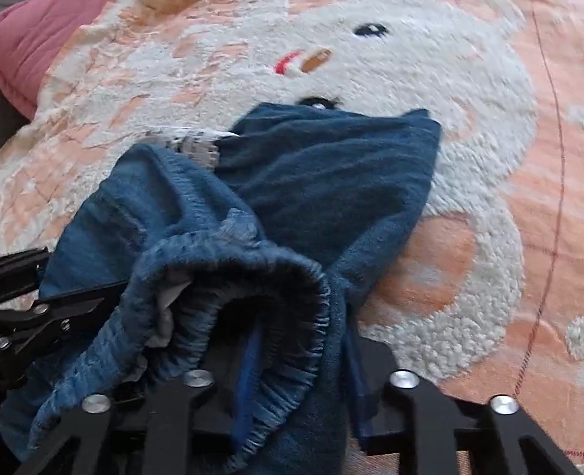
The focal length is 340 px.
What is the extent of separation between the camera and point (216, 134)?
0.168 meters

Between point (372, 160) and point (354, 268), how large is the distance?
46 millimetres

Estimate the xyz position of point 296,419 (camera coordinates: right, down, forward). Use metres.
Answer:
(0.001, 0.060, 0.099)

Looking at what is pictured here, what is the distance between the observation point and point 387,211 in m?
0.121

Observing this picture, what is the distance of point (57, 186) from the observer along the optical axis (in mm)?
288

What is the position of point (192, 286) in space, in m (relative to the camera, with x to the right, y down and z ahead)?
(-0.032, 0.016, 0.103)

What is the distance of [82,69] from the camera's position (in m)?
0.433

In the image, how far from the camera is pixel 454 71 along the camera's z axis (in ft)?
0.606

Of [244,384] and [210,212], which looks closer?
[244,384]

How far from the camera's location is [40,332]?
10.1 centimetres

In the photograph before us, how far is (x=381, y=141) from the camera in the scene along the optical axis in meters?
0.136

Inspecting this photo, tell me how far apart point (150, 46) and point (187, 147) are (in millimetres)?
387

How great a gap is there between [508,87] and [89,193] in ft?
1.079

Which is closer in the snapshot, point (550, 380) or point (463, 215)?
point (550, 380)

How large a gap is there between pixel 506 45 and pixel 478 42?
23 millimetres

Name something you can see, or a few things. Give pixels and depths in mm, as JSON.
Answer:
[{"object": "pink pillow", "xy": [40, 46], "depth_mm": 418}]

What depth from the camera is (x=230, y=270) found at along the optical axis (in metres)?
0.103

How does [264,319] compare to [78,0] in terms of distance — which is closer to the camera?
[264,319]
